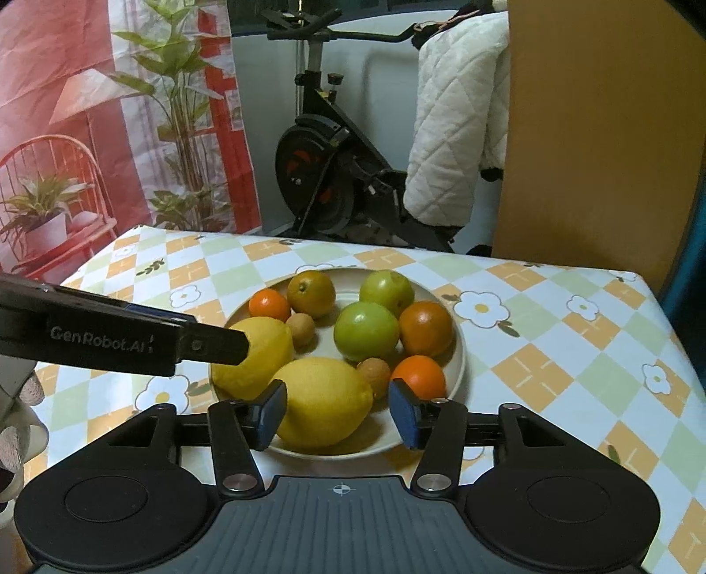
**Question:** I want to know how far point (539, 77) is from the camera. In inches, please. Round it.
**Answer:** 12 inches.

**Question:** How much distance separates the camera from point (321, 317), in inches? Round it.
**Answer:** 12 inches.

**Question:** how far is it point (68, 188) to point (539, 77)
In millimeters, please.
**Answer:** 1085 millimeters.

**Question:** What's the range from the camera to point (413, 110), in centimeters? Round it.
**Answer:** 106 centimeters.

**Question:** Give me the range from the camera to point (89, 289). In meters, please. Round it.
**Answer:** 0.40 meters.

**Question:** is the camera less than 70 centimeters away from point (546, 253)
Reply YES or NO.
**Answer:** YES.

